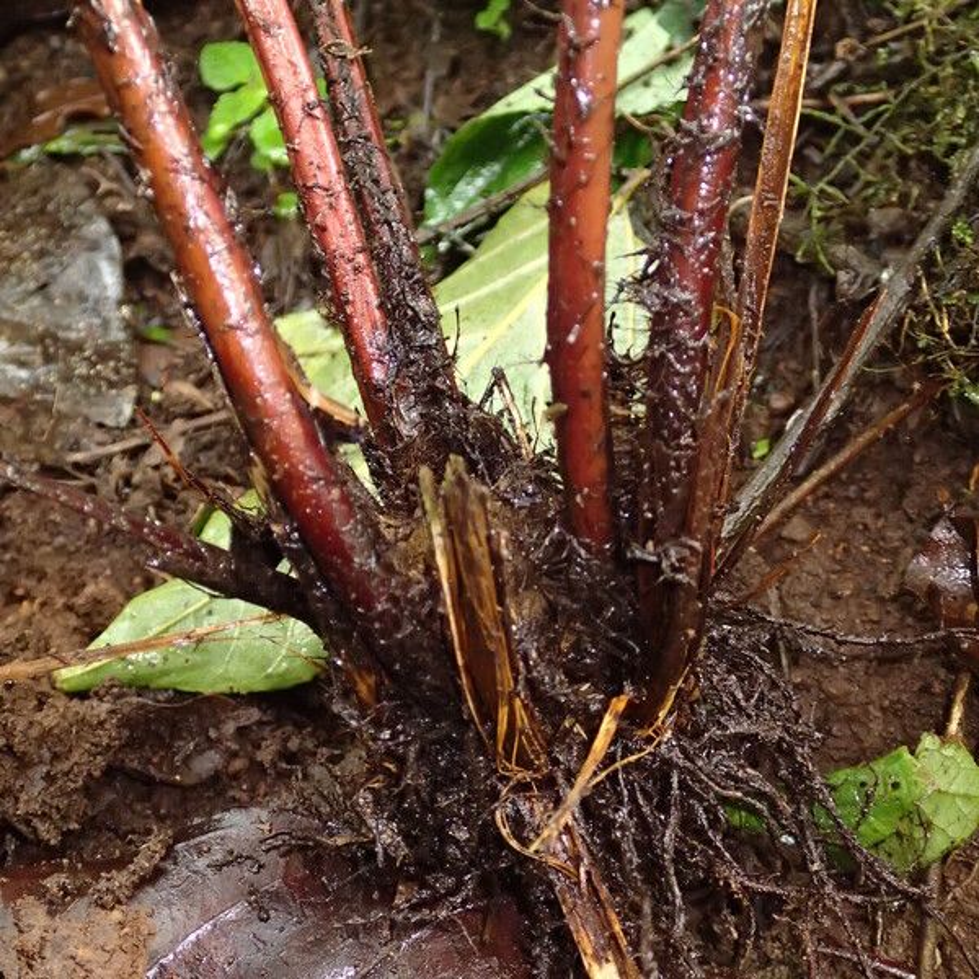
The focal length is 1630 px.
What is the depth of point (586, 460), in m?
0.252
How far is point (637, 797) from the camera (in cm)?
26.8
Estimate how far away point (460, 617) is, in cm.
25.1
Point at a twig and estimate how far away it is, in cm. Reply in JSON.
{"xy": [846, 457], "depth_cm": 31.0}
